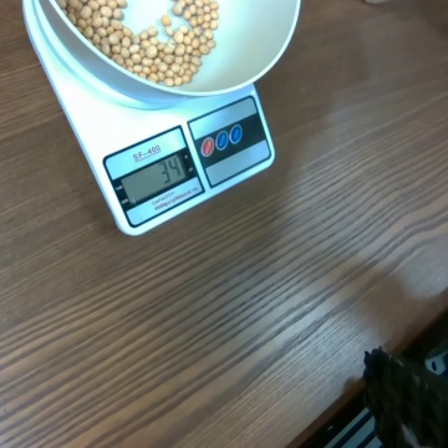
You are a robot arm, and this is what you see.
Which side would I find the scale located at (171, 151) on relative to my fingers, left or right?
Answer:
left
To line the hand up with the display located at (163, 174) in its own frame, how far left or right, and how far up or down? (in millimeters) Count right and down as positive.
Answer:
(-18, 27)
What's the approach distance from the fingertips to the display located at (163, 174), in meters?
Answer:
0.217
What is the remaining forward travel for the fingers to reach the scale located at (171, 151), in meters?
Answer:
0.226
